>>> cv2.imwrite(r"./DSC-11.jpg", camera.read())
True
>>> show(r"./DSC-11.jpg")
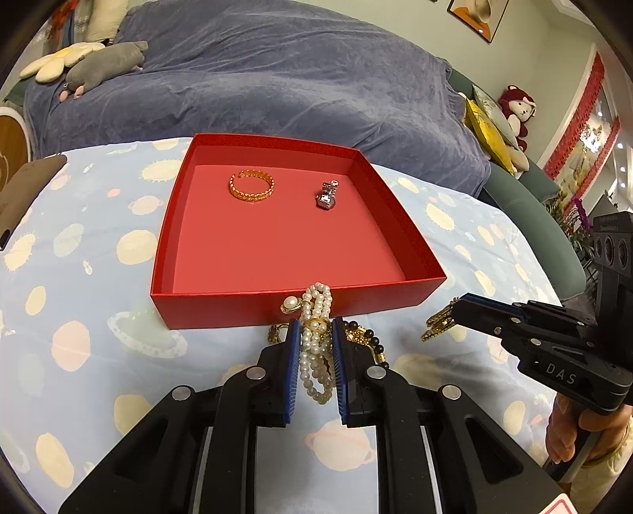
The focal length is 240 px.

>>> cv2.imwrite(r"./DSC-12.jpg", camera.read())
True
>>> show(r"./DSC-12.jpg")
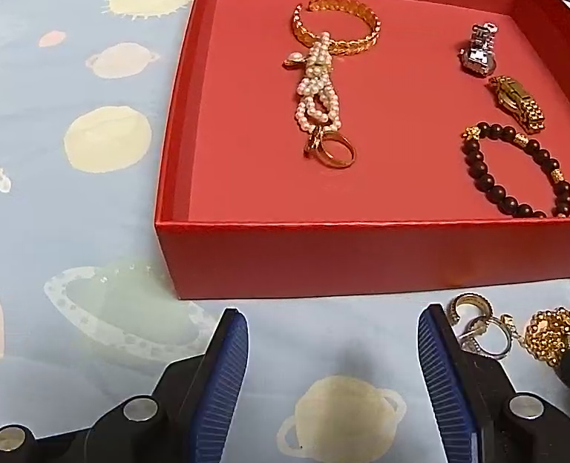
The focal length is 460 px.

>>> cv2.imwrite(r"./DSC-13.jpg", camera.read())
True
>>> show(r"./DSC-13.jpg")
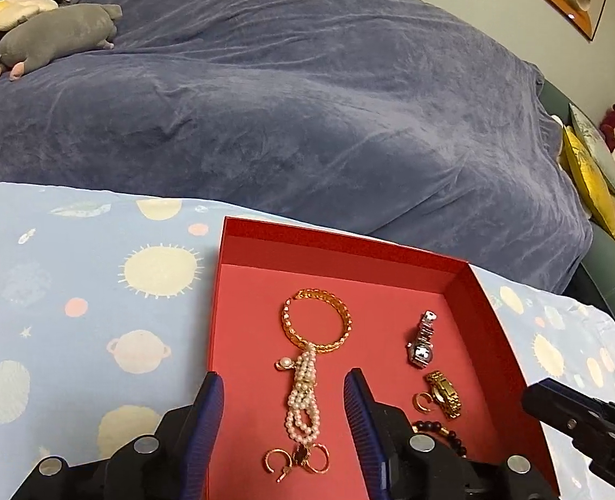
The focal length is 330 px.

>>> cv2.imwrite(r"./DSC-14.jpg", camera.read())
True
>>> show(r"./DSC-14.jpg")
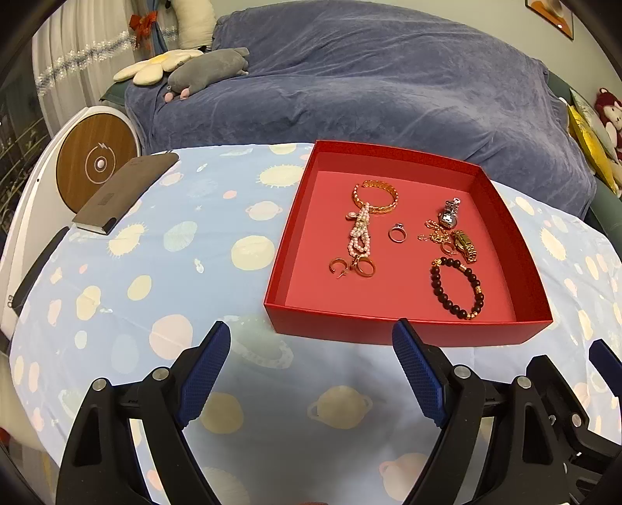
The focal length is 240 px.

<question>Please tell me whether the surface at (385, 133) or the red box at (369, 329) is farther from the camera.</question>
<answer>The surface at (385, 133)</answer>
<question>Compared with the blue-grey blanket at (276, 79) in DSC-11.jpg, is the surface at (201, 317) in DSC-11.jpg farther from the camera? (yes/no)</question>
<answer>No</answer>
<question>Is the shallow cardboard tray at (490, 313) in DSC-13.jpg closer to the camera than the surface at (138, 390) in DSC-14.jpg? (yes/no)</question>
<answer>No</answer>
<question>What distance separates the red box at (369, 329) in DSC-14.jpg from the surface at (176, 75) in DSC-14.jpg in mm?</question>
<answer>1216 millimeters</answer>
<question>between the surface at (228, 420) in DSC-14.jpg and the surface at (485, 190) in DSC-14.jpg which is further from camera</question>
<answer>The surface at (485, 190) in DSC-14.jpg</answer>
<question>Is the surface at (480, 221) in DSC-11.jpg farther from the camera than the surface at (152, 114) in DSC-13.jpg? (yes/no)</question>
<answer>No</answer>
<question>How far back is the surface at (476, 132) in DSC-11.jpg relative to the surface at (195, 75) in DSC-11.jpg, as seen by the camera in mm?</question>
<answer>418 millimeters</answer>
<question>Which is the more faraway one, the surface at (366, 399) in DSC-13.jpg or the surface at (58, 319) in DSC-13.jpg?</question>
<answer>The surface at (58, 319) in DSC-13.jpg</answer>
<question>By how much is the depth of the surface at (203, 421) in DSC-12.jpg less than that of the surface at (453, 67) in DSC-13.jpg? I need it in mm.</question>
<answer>997 millimeters</answer>
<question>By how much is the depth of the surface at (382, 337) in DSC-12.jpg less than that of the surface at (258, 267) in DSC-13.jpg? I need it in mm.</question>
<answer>121 millimeters</answer>
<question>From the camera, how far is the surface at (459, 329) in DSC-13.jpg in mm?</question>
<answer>306 millimeters</answer>
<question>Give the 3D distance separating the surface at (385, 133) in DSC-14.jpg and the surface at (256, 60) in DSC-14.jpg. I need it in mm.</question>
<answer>894 millimeters</answer>
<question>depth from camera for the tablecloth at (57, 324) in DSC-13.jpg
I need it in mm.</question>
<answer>189 millimeters</answer>
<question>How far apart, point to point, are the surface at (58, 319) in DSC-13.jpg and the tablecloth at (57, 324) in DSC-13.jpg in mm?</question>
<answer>4 millimeters</answer>
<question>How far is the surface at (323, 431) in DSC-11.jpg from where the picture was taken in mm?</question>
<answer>144 millimeters</answer>
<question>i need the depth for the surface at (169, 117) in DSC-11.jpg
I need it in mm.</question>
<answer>576 millimeters</answer>
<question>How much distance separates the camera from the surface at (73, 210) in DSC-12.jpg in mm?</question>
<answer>186 millimeters</answer>
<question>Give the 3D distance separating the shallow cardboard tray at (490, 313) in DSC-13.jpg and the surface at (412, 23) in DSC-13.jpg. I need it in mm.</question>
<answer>1204 millimeters</answer>
